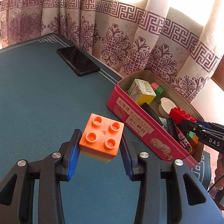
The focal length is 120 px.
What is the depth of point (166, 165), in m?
0.066
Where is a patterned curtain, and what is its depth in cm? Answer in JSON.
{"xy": [120, 30], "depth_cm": 29.4}
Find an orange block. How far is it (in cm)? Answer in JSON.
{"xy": [101, 136], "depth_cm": 9.3}
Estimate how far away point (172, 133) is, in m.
0.206
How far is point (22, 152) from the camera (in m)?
0.156
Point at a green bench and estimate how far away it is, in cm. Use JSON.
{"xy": [32, 88], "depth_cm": 25.1}
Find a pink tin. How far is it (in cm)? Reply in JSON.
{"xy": [139, 127], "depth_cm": 21.7}
